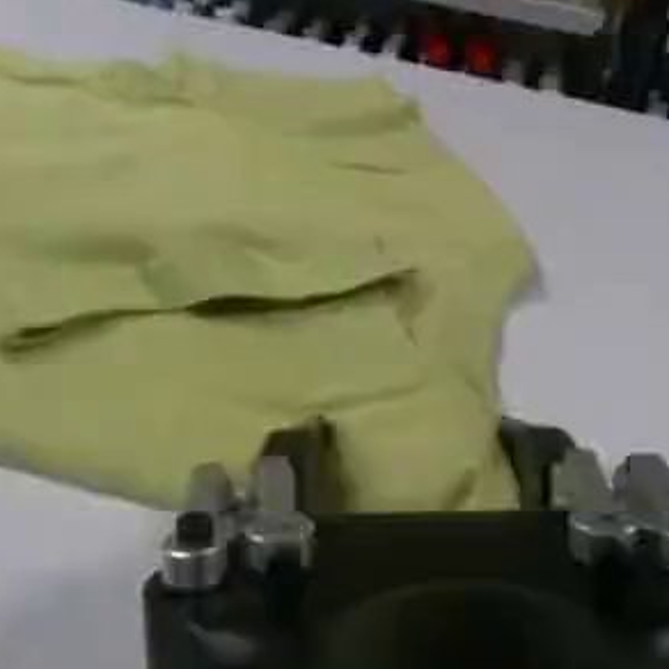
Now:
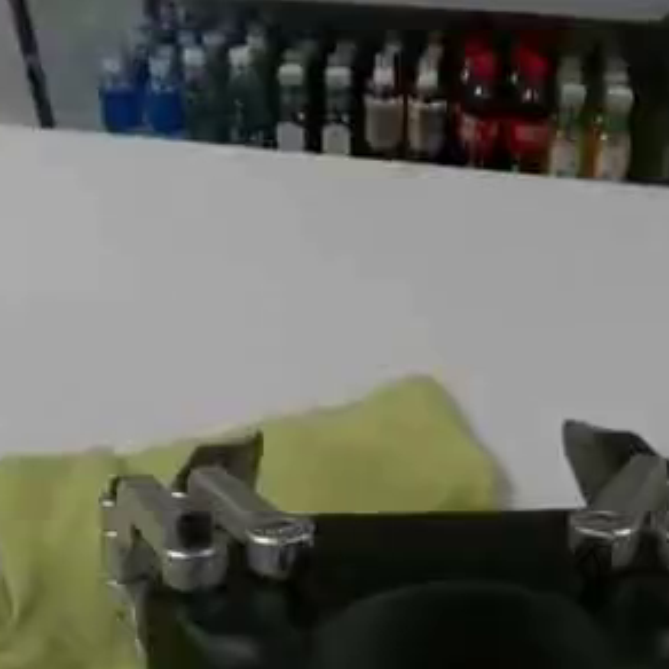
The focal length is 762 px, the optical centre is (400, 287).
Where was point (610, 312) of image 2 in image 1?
[487, 142]
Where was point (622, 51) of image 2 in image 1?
[559, 63]
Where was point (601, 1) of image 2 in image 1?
[542, 10]
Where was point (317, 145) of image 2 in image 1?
hidden
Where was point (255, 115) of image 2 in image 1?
hidden
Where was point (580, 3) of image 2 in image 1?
[525, 9]
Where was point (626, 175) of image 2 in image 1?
hidden
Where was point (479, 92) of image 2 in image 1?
hidden
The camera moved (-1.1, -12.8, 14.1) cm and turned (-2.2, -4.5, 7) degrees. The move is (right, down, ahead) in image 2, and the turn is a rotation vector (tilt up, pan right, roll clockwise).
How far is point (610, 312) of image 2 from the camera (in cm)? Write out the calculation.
Match in image 1: (487, 142)
Lens distortion: small
Corrected for the turn = (487, 142) rotated by (2.2, 4.5, -7) degrees = (529, 96)
Shift in y = 96 - 312 = -216 px
Pixels from centre = 96 - 287 = -191 px
Depth = (focal length × move down - pixels from centre × move ahead) / shift = (762 × (-12.8) - (-191) × 14.1) / (-216) = (-9753.6 - (-2693.1)) / (-216) = -7060.5 / (-216) = 32.7 cm
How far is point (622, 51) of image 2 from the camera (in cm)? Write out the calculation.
Match in image 1: (559, 63)
Lens distortion: small
Corrected for the turn = (559, 63) rotated by (2.2, 4.5, -7) degrees = (593, 4)
Shift in y = 4 - 51 = -47 px
Pixels from centre = 4 - 287 = -283 px
Depth = (focal length × move down - pixels from centre × move ahead) / shift = (762 × (-12.8) - (-283) × 14.1) / (-47) = (-9753.6 - (-3990.3)) / (-47) = -5763.3 / (-47) = 122.6 cm
